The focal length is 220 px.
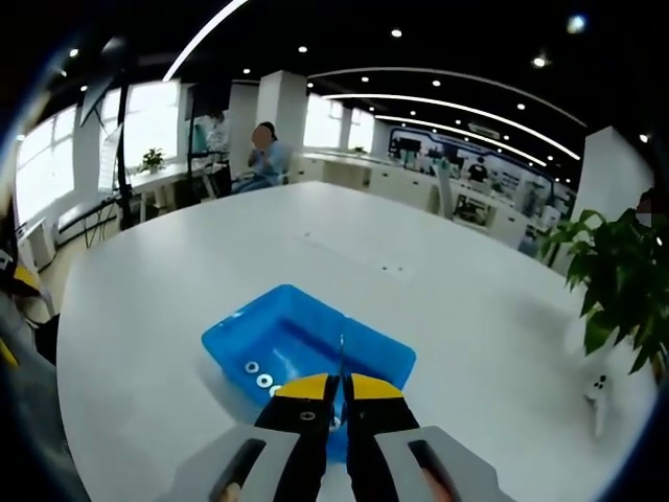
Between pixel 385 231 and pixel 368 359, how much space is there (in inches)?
16.93

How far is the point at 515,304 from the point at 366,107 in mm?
6131

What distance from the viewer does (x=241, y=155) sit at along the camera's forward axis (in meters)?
3.77

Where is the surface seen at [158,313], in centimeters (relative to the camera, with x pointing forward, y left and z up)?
(23.8, 26.0, -6.8)

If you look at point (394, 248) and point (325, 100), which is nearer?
point (394, 248)

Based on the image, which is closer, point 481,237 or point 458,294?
point 458,294

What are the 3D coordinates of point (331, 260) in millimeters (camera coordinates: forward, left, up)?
(421, 11, 10)

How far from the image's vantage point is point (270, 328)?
9.64 inches

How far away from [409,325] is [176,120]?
4870mm

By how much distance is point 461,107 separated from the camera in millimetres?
2926

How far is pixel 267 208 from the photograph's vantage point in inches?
25.85

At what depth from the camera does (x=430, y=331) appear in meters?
0.29

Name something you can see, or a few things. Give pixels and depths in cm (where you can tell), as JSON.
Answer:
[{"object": "container", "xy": [304, 339], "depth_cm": 24.7}, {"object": "potted plant", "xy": [617, 283]}]

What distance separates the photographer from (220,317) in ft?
0.86

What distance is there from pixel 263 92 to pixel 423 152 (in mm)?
3811

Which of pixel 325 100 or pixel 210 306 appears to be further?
pixel 325 100

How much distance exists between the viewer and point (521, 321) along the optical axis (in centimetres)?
31.0

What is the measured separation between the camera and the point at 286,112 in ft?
10.16
